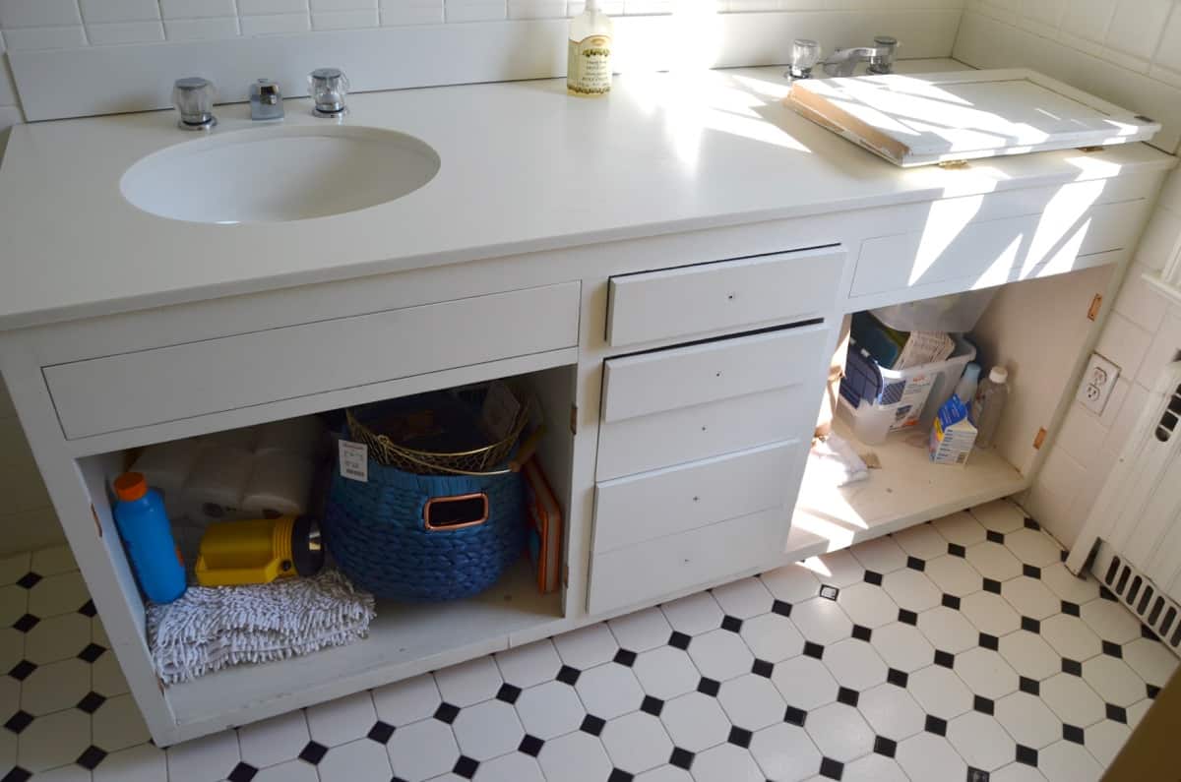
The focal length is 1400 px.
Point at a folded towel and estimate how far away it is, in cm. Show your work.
Pixel: (254, 623)
Endpoints: (148, 641), (372, 604)
Size in the image = √((372 − 148)² + (641 − 604)²) = 227 px
Real size ≈ 34.3 cm
Depth = focal length × real size / size in the image = 1400 × 34.3 / 227 = 211.5 cm
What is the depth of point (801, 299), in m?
2.047
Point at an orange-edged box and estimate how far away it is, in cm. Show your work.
Pixel: (543, 528)
Endpoints: (533, 458), (551, 591)
Size in the image = √((551 − 533)² + (591 − 458)²) = 134 px
Real size ≈ 21.3 cm
Depth = focal length × real size / size in the image = 1400 × 21.3 / 134 = 222.5 cm
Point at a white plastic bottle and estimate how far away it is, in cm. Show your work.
Pixel: (990, 405)
Endpoints: (980, 447), (999, 366)
Size in the image = √((999 − 980)² + (447 − 366)²) = 83 px
Real size ≈ 15.4 cm
Depth = focal length × real size / size in the image = 1400 × 15.4 / 83 = 259.8 cm
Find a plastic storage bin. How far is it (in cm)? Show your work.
Pixel: (897, 392)
Endpoints: (838, 413), (974, 358)
Size in the image = √((974 − 838)² + (413 − 358)²) = 147 px
Real size ≈ 27.8 cm
Depth = focal length × real size / size in the image = 1400 × 27.8 / 147 = 264.8 cm
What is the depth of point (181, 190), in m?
2.018
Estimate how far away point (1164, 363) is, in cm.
230.8
